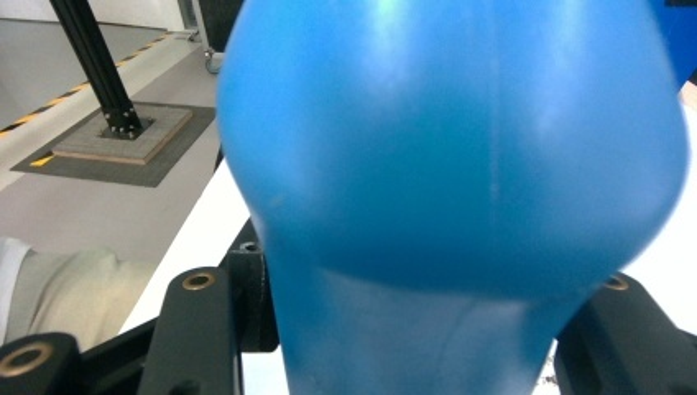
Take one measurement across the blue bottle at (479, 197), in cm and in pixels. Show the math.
Real span ≈ 5.9 cm
Edge pixels: (245, 197), (678, 197)
Span in pixels = 678 − 245 = 433 px
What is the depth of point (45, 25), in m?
2.44
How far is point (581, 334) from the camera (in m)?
0.07
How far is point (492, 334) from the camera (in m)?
0.05
